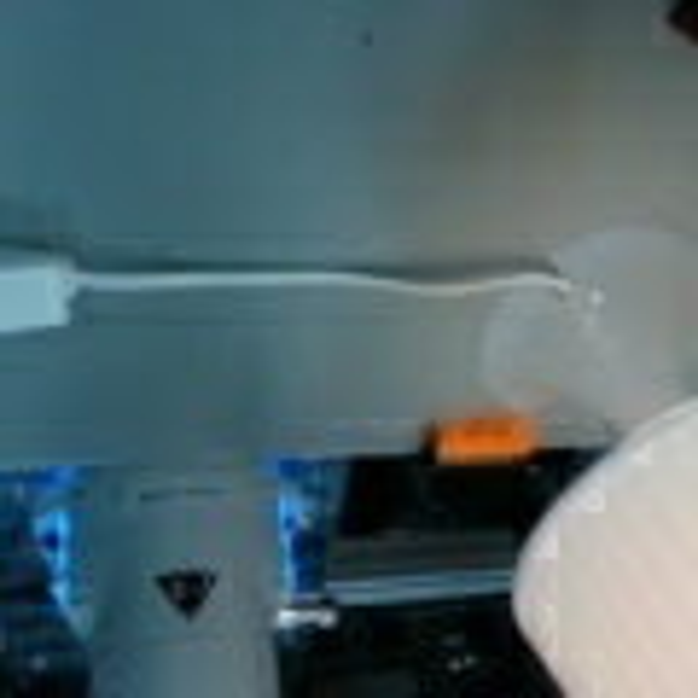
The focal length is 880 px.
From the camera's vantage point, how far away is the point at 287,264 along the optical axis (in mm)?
398

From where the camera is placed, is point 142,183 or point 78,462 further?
point 78,462

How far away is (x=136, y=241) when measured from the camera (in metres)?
0.374

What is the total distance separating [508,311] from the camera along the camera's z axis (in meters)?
0.443

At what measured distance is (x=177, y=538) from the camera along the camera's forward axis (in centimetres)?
54.3

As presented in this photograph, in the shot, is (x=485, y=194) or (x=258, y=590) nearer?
(x=485, y=194)

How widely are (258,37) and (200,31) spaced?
0.070ft

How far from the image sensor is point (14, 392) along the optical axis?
0.412 m

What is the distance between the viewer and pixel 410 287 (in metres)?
0.413

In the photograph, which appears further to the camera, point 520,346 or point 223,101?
point 520,346

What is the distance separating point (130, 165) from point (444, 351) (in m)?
0.181

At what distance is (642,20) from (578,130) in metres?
0.049

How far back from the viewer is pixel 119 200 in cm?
36.1

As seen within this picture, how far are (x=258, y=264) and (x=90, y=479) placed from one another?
25.6 cm

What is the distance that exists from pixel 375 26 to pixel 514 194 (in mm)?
102

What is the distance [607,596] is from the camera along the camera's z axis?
0.295 meters

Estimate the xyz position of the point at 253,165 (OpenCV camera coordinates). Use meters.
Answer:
(-0.053, -0.089, 0.363)

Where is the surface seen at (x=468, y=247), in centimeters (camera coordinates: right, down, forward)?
(4.1, -6.3, 41.3)

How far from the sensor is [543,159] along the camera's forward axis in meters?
0.392

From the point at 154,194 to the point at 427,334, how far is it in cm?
15.2

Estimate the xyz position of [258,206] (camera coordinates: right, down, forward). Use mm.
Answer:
(-53, -75, 376)
